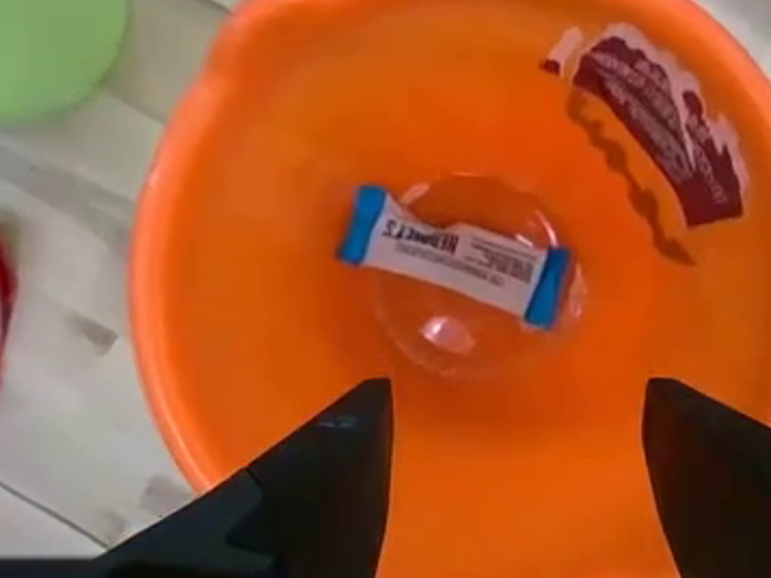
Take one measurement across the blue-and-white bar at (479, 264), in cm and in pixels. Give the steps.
True size ≈ 9.1 cm
Opposite edges: (351, 224), (567, 292)
Size in the image = sqrt((567 - 351)^2 + (292 - 224)^2) = 226 px
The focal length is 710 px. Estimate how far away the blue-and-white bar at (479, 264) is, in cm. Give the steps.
Distance = focal length * true size / size in the image = 710 * 9.1 / 226 = 28.6 cm
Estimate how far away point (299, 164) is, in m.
0.22
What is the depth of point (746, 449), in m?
0.08
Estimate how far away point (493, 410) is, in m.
0.28
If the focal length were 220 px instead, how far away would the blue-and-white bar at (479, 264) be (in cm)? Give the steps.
Distance = focal length * true size / size in the image = 220 * 9.1 / 226 = 8.9 cm
